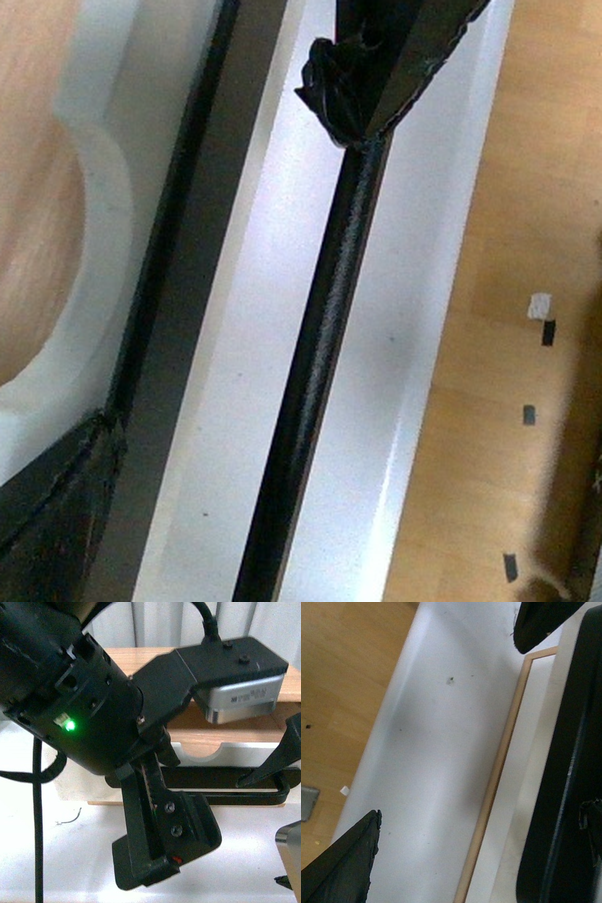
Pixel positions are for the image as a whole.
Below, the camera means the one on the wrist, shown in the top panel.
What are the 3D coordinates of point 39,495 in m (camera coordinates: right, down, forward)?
(-0.032, 0.024, 0.079)

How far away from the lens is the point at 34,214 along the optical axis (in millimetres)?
158

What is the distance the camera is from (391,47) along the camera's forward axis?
3.53 inches

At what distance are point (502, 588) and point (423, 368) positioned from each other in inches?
32.91

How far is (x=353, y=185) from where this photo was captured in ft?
0.381

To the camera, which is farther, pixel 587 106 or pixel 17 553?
pixel 587 106

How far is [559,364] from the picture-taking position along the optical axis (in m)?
0.957

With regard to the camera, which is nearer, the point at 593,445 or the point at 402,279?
the point at 402,279

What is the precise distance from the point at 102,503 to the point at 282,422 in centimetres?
3.5

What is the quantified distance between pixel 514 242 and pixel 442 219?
75.9 centimetres

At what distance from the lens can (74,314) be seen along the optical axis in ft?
0.329

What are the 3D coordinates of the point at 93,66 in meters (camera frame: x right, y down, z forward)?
(-0.029, -0.033, 0.089)

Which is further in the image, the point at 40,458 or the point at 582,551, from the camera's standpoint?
the point at 582,551

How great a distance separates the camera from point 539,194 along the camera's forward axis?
0.973 meters

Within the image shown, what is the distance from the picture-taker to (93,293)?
0.100 metres

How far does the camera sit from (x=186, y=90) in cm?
10.3

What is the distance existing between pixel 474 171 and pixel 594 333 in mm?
771
